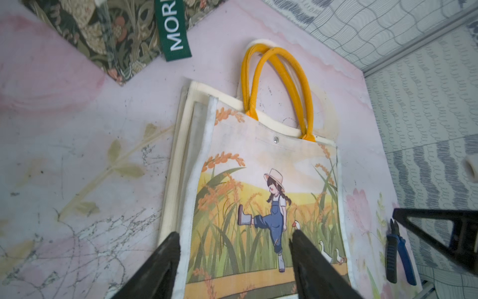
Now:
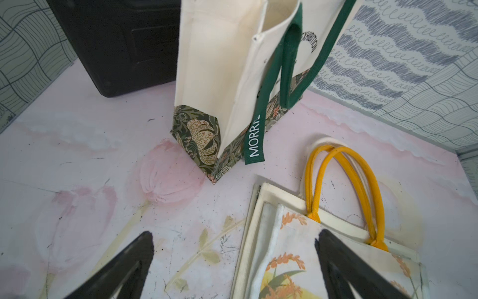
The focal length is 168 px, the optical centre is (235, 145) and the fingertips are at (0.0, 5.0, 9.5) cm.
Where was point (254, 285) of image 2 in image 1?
[189, 187]
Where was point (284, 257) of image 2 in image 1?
[222, 157]
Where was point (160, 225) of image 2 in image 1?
[29, 140]
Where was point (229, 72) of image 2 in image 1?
out of view
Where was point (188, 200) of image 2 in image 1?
[79, 106]
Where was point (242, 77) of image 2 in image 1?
out of view
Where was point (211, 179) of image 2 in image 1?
[115, 77]
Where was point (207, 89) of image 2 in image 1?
out of view
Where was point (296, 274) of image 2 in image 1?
[236, 171]
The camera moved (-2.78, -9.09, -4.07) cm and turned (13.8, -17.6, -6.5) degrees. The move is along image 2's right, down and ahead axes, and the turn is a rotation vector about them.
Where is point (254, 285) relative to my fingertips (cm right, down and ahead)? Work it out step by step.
Match in image 1: (189, 187)
Lens distortion: small, but non-square pixels can throw off triangulation
Depth by eye ≈ 23.7 cm
Right of the camera ≈ 2.7 cm
Down from the camera ≈ 18.5 cm
Offset = (right, down, depth) - fingertips = (2.7, 18.5, 23.7) - (0.0, 5.0, 9.5) = (2.7, 13.5, 14.2) cm
If I closed now, would that point be between the fingertips? no
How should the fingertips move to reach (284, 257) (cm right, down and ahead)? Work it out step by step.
Match in image 1: (222, 157)
Lens distortion: small, but non-square pixels can throw off triangulation
Depth by eye ≈ 26.1 cm
Right of the camera ≈ 7.6 cm
Down from the camera ≈ 16.4 cm
Offset = (right, down, depth) - fingertips = (7.6, 16.4, 26.1) - (0.0, 5.0, 9.5) = (7.6, 11.4, 16.6) cm
If I closed now, would that point be between the fingertips? no
